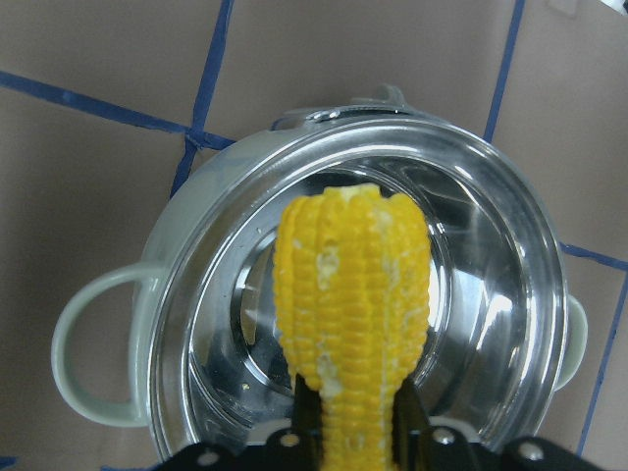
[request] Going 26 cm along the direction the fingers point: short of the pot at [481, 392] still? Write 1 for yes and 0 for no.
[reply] 0
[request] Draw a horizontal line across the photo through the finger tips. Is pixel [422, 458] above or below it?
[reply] below
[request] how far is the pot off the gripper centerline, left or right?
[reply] right 9.6 cm
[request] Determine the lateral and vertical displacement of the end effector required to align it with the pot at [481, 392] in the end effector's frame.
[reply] right 9.6 cm, down 6.1 cm
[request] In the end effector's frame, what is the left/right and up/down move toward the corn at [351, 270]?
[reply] left 0.2 cm, up 5.0 cm
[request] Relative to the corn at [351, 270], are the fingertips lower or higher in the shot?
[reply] lower
